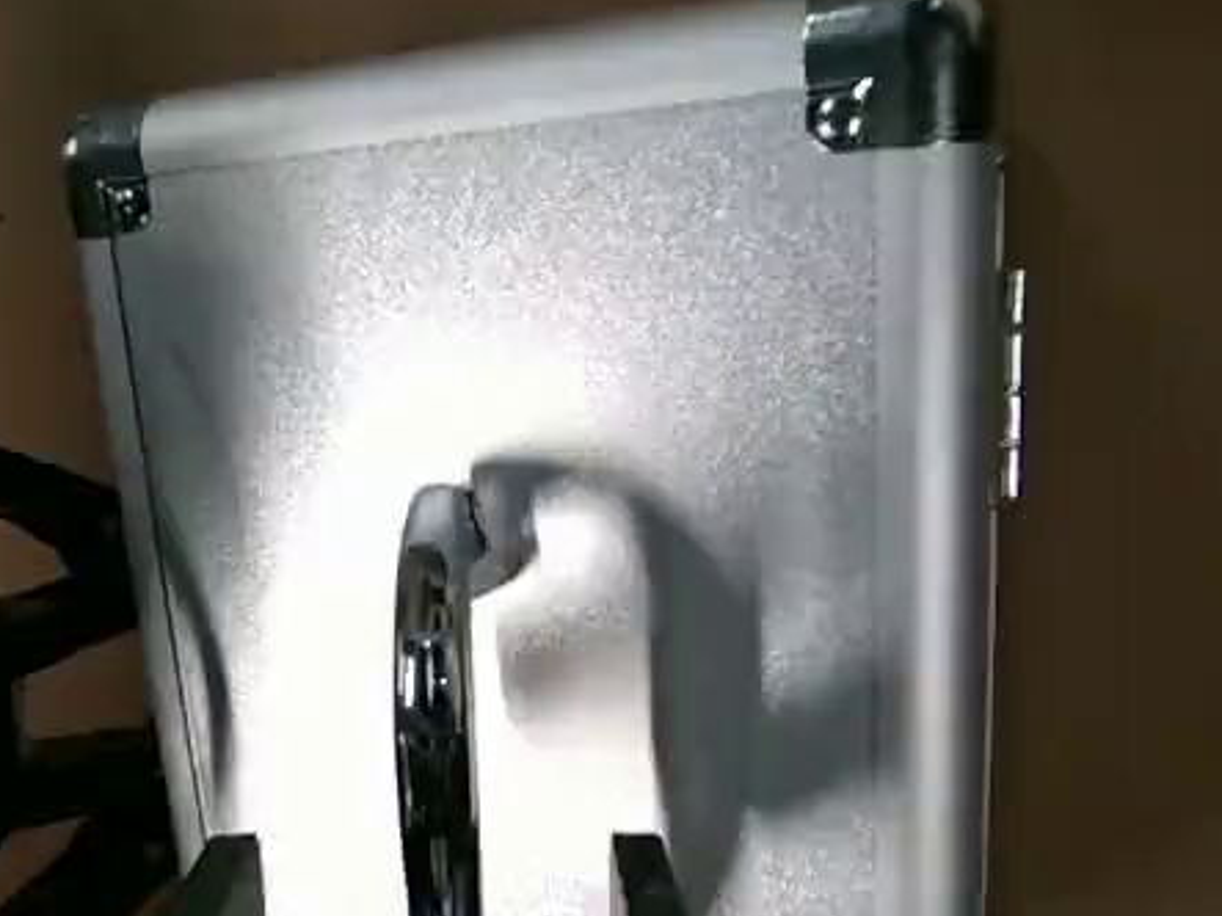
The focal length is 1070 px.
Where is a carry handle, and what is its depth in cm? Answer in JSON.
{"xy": [431, 693], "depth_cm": 14.7}
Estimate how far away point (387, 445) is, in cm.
18.2
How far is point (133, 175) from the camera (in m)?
0.188
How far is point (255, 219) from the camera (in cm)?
18.1
